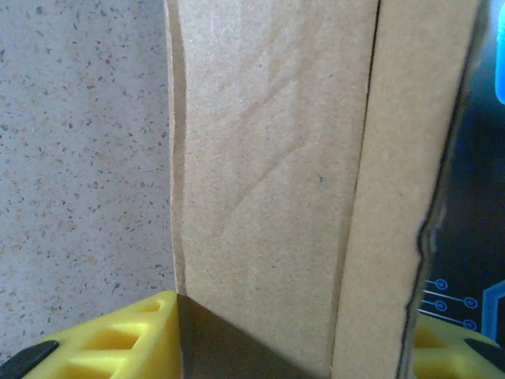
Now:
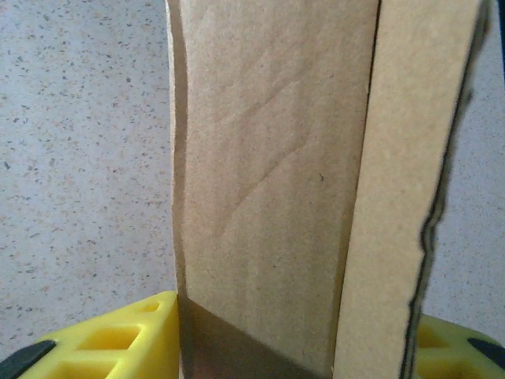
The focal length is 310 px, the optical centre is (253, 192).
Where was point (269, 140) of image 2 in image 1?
moved
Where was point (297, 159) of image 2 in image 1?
moved
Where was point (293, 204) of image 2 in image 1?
moved
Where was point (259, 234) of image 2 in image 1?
moved
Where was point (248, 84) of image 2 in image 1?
moved
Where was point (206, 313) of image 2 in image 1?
moved
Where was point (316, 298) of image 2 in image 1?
moved
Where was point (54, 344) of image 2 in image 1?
on the gripper
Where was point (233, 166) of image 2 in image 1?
moved
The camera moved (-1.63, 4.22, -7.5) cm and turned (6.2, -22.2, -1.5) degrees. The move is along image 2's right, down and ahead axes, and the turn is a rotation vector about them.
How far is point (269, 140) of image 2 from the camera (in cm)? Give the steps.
In image 1: it moved, so can't triangulate
Estimated depth ~ 6.5 cm
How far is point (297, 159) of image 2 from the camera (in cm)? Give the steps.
In image 1: it moved, so can't triangulate
Estimated depth ~ 6.4 cm
